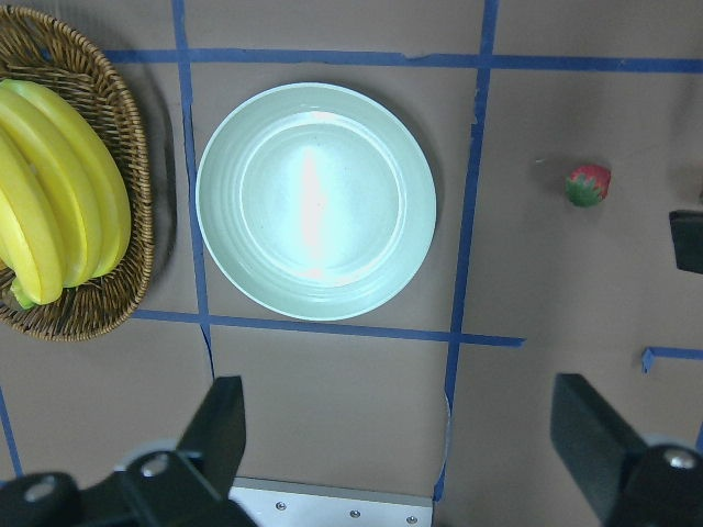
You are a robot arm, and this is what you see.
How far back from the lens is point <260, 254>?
451 mm
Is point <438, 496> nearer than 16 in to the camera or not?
nope
